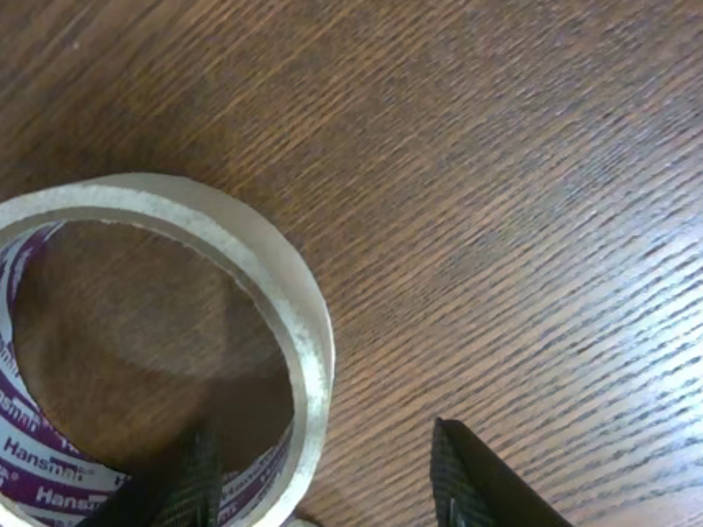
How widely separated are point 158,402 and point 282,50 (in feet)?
0.30

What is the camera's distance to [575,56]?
0.11 meters

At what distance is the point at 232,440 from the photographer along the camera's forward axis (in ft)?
0.46

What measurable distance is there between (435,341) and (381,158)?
1.80 inches

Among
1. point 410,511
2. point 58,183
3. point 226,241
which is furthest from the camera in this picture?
point 410,511

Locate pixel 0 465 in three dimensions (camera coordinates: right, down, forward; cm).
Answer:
(-8.3, 4.8, 12.4)

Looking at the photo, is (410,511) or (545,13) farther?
(410,511)

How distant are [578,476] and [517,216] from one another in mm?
70

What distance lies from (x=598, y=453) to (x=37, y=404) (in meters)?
0.15

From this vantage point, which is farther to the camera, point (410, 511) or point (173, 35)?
point (410, 511)

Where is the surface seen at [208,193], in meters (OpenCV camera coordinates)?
(-0.031, -0.015, 0.115)

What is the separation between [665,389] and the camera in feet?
0.43

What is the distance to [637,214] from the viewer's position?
0.396 feet

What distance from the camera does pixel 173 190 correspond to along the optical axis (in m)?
0.11

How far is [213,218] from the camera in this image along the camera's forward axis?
0.10 meters

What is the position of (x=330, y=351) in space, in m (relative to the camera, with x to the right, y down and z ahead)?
(-0.005, 0.021, 0.127)

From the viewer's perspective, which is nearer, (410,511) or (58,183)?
(58,183)

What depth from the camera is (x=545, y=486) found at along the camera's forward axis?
0.460 feet

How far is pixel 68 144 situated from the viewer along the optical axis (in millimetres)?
121

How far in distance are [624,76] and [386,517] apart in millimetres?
122

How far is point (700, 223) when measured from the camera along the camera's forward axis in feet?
0.40

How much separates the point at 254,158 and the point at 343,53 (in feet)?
0.10

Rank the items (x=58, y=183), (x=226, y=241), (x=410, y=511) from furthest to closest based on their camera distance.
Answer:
(x=410, y=511) > (x=58, y=183) > (x=226, y=241)
